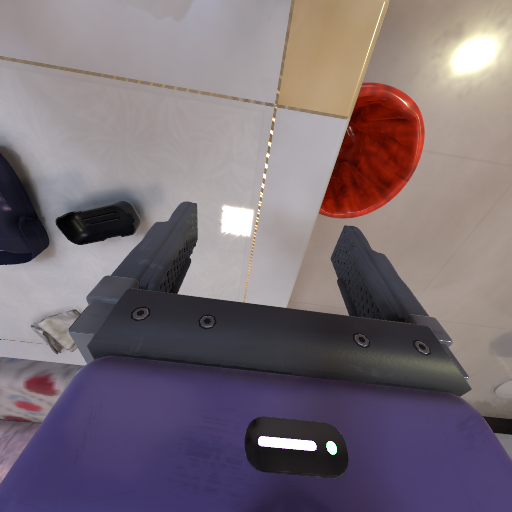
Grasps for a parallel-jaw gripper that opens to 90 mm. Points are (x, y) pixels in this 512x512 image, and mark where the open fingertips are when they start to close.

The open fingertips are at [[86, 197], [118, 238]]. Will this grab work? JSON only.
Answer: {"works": true}

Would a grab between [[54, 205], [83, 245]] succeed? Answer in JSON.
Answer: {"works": false, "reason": "off_balance"}

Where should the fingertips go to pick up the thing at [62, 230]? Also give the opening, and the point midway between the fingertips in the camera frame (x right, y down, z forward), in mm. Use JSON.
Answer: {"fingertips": [[88, 197], [117, 238]], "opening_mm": 73, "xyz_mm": [-238, -57, 352]}

